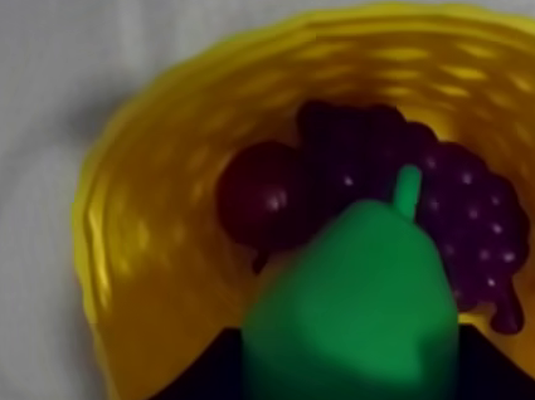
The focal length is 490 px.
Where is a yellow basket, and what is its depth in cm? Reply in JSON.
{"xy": [103, 213], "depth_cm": 15.9}
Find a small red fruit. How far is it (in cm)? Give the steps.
Location: (257, 193)
Opposite edges: (223, 229), (306, 172)
Span in the image = √((306 − 223)² + (229 − 172)²) = 101 px
Real span ≈ 4.6 cm
Distance = focal length × real span ÷ span in the image = 490 × 4.6 ÷ 101 = 22.3 cm
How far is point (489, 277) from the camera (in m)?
0.206
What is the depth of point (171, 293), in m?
0.191
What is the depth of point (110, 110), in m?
0.260
